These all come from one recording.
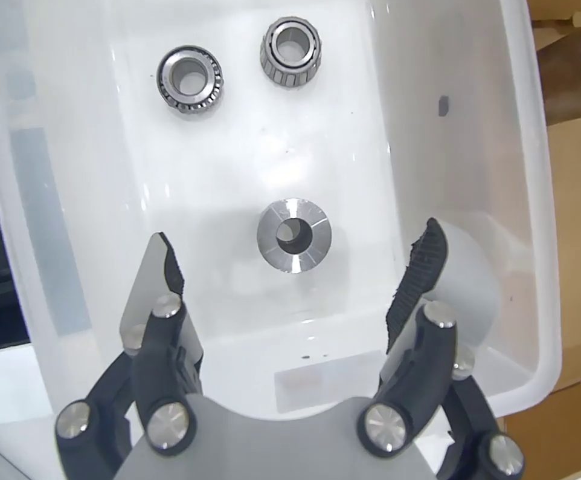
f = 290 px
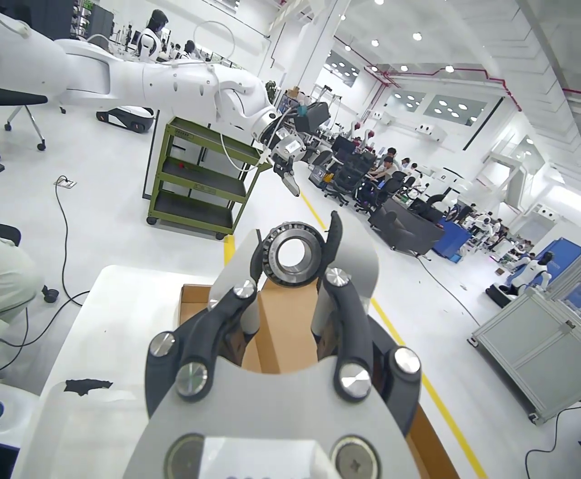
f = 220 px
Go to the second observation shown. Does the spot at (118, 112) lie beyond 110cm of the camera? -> yes
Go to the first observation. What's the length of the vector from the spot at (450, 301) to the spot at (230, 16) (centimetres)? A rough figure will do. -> 20cm
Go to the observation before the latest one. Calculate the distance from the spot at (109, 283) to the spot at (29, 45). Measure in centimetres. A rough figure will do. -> 16cm
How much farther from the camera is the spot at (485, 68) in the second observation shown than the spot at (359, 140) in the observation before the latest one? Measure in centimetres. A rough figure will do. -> 384cm
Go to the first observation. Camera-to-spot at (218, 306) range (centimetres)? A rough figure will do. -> 20cm
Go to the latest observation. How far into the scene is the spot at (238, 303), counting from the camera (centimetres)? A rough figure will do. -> 8cm
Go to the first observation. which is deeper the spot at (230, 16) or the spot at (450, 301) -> the spot at (230, 16)
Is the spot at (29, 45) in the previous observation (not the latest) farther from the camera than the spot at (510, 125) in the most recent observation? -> no
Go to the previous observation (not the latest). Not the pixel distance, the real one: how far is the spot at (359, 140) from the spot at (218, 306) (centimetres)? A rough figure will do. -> 15cm
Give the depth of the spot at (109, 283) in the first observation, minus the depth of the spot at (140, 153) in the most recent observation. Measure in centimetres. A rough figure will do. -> -224cm
